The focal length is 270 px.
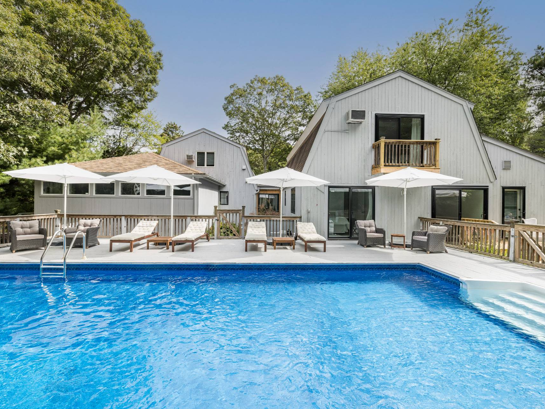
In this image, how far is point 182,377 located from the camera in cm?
289

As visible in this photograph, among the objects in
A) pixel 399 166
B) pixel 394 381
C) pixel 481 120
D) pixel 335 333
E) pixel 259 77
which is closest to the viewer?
pixel 394 381

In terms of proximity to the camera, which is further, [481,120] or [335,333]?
[481,120]

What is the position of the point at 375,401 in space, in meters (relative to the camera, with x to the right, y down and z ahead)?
(0.95, 1.82, 2.52)

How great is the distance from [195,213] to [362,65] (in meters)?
19.5

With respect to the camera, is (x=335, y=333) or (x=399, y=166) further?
(x=399, y=166)

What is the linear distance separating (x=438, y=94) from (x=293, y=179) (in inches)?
290

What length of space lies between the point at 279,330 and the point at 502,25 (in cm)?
2599

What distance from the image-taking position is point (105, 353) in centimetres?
328

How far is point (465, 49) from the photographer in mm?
18803

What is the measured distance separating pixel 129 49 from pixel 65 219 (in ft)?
54.4

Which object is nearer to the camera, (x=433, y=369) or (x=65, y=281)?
(x=433, y=369)

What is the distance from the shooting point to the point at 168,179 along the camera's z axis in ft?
29.4

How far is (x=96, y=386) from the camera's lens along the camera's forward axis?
2729 millimetres

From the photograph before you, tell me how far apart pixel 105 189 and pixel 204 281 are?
9.31 metres

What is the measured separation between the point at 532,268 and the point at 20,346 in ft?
30.7

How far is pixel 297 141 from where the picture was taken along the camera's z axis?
1819 cm

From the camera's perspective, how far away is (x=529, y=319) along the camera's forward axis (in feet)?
13.4

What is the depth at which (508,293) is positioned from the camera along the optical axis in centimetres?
492

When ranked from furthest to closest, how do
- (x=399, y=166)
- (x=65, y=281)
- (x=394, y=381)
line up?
(x=399, y=166)
(x=65, y=281)
(x=394, y=381)

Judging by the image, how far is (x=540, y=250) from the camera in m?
6.29

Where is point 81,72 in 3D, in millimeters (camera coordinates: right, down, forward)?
(-13023, -9013, 18803)

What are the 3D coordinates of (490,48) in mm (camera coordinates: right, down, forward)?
(15559, -11108, 19315)
